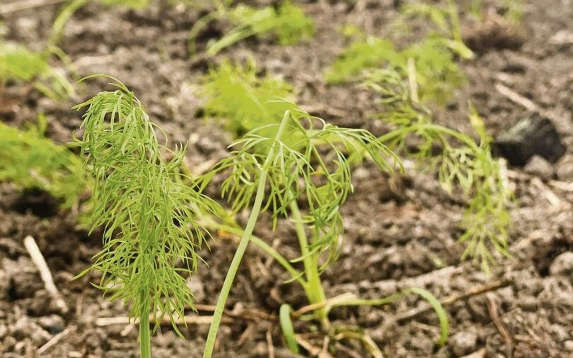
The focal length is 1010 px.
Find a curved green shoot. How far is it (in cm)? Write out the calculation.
Location: (452, 165)
Endpoints: (382, 70), (507, 254)
Span in the image = √((507 − 382)² + (254 − 70)²) = 222 px
Actual span ≈ 8.8 cm
Depth = focal length × actual span / span in the image = 1010 × 8.8 / 222 = 40.0 cm
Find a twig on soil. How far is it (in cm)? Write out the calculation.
Location: (453, 299)
Endpoints: (388, 323), (510, 280)
Span in the image = √((510 − 388)² + (323 − 280)²) = 129 px
Actual span ≈ 4.9 cm
Depth = focal length × actual span / span in the image = 1010 × 4.9 / 129 = 38.4 cm
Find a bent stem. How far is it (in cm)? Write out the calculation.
Location: (310, 268)
Endpoints: (293, 200), (325, 327)
Span in the image = √((325 − 293)² + (327 − 200)²) = 131 px
Actual span ≈ 4.8 cm
Depth = focal length × actual span / span in the image = 1010 × 4.8 / 131 = 37.0 cm
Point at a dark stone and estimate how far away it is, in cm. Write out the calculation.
Location: (529, 141)
Endpoints: (493, 145), (559, 138)
Span in the image = √((559 − 493)² + (145 − 138)²) = 66 px
Actual span ≈ 2.9 cm
Depth = focal length × actual span / span in the image = 1010 × 2.9 / 66 = 44.4 cm
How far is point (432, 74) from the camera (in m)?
0.503
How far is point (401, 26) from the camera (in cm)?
55.4
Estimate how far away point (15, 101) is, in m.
0.475
